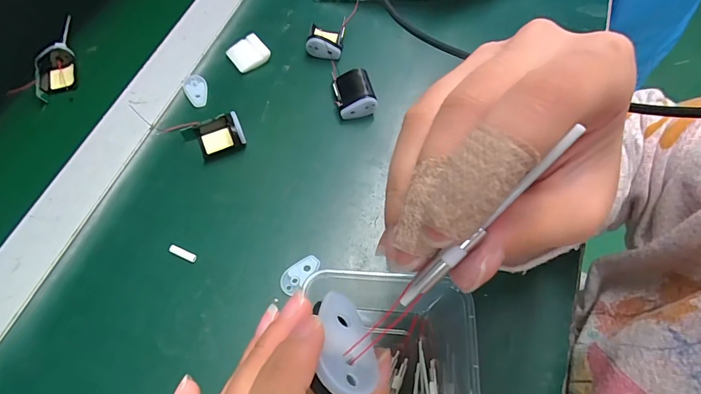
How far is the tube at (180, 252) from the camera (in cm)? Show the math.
Edges: (169, 247), (196, 260)
Actual size ≈ 2.4 cm
Apparent size = √((196 − 169)² + (260 − 247)²) = 30 px
Focal length ≈ 390 px
Distance = focal length × actual size ÷ apparent size = 390 × 2.4 ÷ 30 = 31.2 cm
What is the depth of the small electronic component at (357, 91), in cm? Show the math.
Edges: (347, 71), (361, 118)
Actual size ≈ 4.7 cm
Apparent size = √((361 − 347)² + (118 − 71)²) = 49 px
Distance = focal length × actual size ÷ apparent size = 390 × 4.7 ÷ 49 = 37.4 cm
